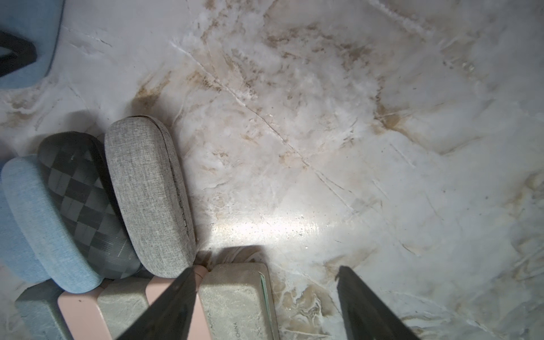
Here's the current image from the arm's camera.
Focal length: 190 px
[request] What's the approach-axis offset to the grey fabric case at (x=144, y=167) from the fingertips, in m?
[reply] 0.090 meters
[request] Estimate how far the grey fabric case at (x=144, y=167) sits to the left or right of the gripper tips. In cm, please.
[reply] left by 11.1 centimeters
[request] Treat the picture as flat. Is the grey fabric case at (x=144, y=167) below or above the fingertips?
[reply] above
